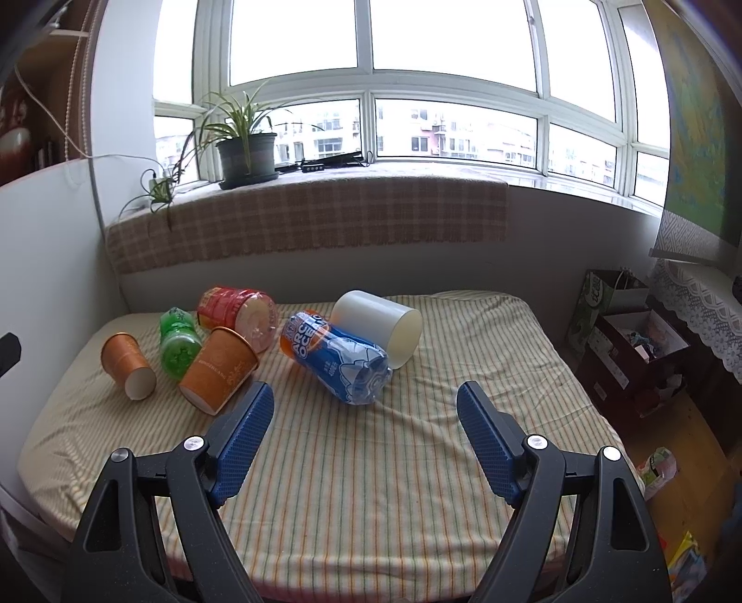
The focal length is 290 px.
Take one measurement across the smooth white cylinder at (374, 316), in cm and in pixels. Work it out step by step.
Physical size ≈ 10.8 cm
Edge pixels: (345, 294), (416, 348)
Size in pixels = √((416 - 345)² + (348 - 294)²) = 89 px
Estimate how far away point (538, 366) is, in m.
0.308
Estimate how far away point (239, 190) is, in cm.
46.9
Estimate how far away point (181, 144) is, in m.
0.840
